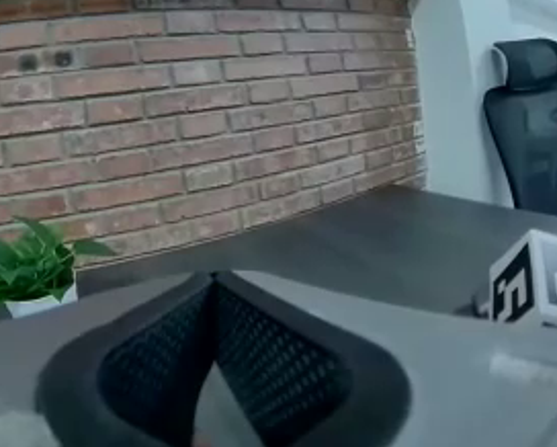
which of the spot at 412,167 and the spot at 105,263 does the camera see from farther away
Farther: the spot at 412,167
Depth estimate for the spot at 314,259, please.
Looks like 62.8cm.
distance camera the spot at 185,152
About 62.4cm from the camera.
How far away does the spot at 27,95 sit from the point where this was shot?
It's roughly 42.1cm from the lens.
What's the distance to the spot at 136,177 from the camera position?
Roughly 58.7cm.
